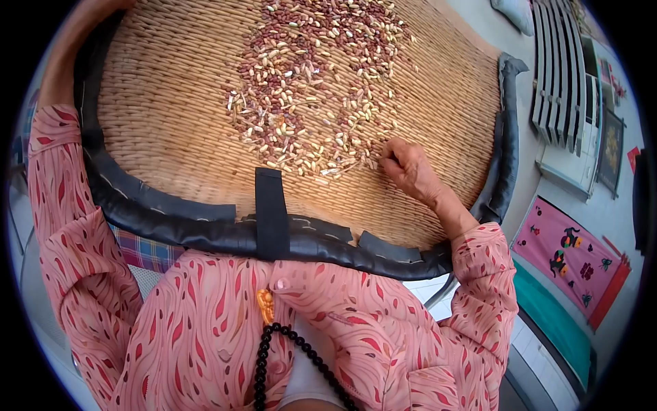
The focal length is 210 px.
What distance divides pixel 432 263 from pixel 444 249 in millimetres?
52

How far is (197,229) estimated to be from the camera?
0.16 metres

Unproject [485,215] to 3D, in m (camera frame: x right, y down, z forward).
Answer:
(0.280, 0.022, 0.300)

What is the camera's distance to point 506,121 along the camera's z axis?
0.936ft

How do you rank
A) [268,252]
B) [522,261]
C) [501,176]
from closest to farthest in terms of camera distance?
[268,252], [501,176], [522,261]

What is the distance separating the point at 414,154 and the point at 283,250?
21.5 cm

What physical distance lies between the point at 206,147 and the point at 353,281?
0.26 m

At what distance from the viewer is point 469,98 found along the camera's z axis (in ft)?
1.07

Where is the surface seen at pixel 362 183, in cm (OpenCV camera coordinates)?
(6.0, -3.5, 36.6)

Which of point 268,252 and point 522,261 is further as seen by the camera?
point 522,261

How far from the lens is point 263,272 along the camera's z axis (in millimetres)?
170

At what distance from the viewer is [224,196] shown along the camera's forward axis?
250mm

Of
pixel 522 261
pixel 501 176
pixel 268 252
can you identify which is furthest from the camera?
pixel 522 261

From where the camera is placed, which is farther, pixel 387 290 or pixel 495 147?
pixel 495 147

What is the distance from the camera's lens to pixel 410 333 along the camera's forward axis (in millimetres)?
141

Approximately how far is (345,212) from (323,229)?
0.12 m

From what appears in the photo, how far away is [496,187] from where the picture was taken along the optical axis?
30.0 cm

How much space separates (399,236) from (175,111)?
1.339 ft

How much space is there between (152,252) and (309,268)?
492 mm

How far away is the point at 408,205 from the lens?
15.05 inches

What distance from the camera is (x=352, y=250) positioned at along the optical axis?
235 mm

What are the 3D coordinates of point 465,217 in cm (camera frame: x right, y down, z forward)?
(19.8, 2.1, 25.8)

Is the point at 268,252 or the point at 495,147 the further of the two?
the point at 495,147
